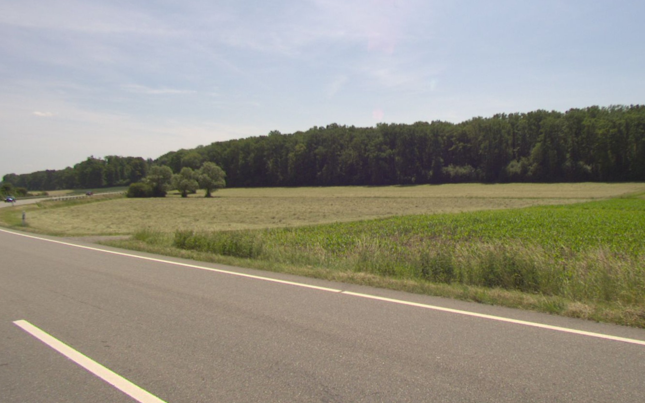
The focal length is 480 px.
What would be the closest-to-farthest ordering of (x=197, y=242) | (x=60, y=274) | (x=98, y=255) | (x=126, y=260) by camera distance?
(x=60, y=274) → (x=126, y=260) → (x=98, y=255) → (x=197, y=242)

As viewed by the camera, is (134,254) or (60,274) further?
(134,254)

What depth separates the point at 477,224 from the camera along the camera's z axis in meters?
27.9

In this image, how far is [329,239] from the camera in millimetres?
21835

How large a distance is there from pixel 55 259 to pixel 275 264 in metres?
6.25

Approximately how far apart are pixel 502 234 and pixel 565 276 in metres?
16.1

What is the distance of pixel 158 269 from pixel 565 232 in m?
19.4

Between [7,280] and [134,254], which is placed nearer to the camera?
[7,280]

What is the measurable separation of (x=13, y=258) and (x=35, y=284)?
5.61m

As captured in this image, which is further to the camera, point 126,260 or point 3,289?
point 126,260

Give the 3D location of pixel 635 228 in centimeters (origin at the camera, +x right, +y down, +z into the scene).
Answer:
(1605, 135, 2329)

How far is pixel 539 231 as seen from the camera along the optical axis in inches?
934

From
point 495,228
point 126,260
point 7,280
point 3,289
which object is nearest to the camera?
point 3,289

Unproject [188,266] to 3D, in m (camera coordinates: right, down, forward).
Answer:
(-3.04, 1.44, 11.43)

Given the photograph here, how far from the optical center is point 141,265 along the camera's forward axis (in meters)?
11.8

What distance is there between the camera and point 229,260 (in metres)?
12.3

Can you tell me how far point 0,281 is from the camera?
981 cm

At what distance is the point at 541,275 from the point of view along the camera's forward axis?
8.10 meters

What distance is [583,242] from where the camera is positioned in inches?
722

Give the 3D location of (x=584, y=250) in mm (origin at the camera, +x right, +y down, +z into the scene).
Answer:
(9419, 1712, 16537)

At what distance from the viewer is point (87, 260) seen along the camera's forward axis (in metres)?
13.0

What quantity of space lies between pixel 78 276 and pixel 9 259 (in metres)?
5.27

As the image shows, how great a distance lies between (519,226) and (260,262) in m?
19.5
